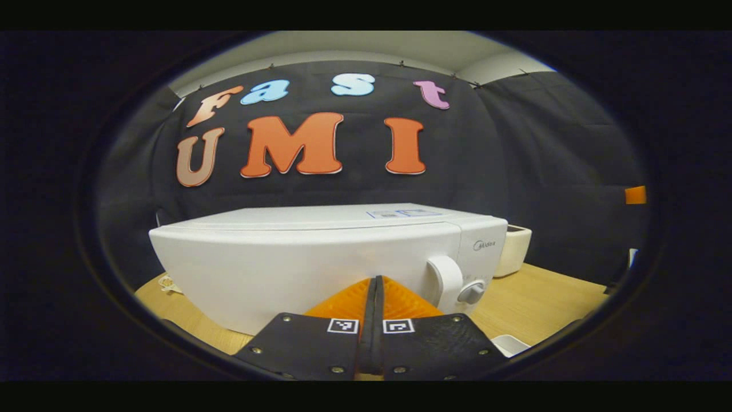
The knob at <472, 293> has a depth from the camera of fourteen centimetres.
The distance between the lens and the microwave oven at <321, 257> is twelve centimetres.
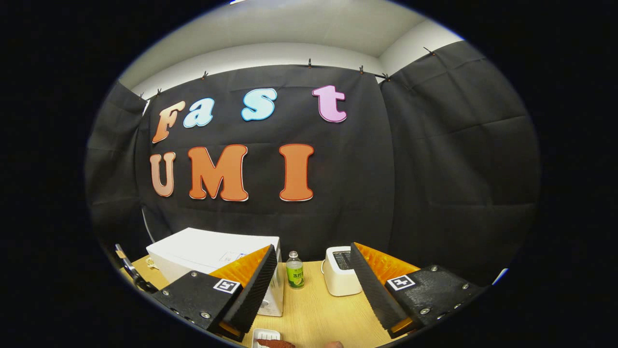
The surface at <410, 90> has a depth from the camera of sixty-nine centimetres.
The distance between the lens and the surface at <330, 111> is eighty-one centimetres.
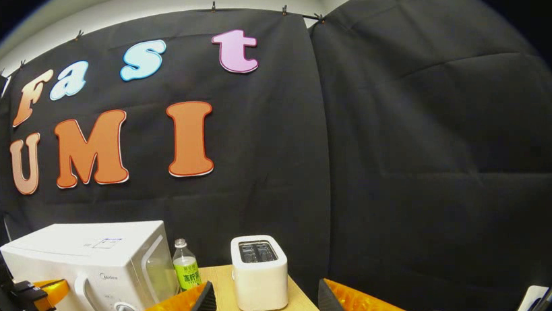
The toaster at <258, 272> has a depth from the camera of thirty-nine centimetres.
The distance between the lens and the bottle at <187, 266> is forty-four centimetres.
